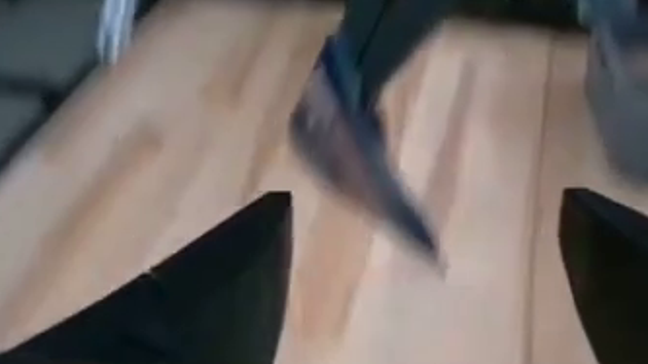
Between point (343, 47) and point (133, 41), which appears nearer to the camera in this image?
point (343, 47)

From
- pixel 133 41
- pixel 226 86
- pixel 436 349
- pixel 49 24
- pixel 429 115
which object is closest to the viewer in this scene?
pixel 436 349

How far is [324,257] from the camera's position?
404 millimetres

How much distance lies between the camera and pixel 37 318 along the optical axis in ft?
1.288

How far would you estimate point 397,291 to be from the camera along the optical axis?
15.06 inches

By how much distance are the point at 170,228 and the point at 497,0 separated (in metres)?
0.347

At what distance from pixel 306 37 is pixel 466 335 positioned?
1.034 ft

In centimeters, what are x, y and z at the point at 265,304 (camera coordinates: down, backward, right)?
(1.7, -9.2, -0.8)

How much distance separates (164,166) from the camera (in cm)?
46.9

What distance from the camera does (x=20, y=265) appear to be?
0.420 meters

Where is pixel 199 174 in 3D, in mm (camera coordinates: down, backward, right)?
(-7, -462, -87)

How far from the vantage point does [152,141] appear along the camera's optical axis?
1.608ft

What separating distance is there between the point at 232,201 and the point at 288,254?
0.340 metres

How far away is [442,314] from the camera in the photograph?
1.213ft

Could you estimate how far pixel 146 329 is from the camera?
2.61 inches

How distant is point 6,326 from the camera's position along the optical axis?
0.391 m

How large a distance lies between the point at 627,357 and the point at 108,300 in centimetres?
6.7

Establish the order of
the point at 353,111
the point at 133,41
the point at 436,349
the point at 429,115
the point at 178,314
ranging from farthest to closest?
the point at 133,41
the point at 429,115
the point at 436,349
the point at 353,111
the point at 178,314

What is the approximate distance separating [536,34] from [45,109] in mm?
420

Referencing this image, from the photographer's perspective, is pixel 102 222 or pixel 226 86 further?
pixel 226 86

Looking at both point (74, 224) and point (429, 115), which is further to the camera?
point (429, 115)

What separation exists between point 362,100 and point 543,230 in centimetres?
28.6

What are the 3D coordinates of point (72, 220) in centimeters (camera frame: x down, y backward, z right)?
(2.5, -44.2, -16.6)
